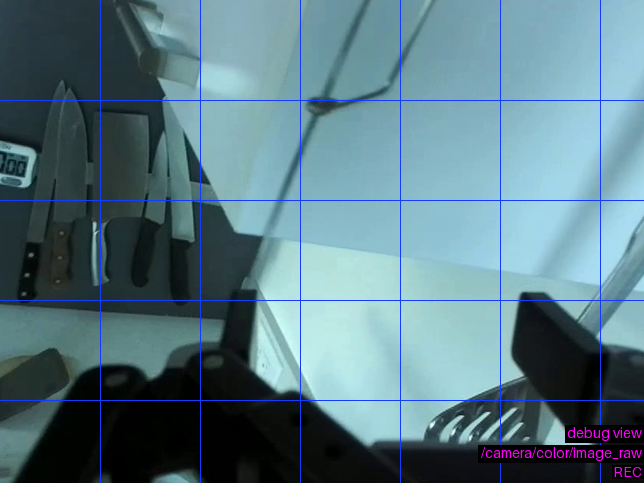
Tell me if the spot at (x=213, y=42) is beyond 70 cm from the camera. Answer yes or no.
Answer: No
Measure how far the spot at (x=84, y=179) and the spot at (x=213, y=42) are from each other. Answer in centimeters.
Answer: 58 cm
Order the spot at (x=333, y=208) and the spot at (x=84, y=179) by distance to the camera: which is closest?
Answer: The spot at (x=333, y=208)
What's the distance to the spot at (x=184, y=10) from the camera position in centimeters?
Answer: 41 cm
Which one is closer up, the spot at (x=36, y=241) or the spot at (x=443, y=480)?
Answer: The spot at (x=443, y=480)
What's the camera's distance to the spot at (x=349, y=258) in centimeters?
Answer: 77 cm
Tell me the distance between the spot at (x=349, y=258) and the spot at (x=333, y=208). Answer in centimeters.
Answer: 51 cm
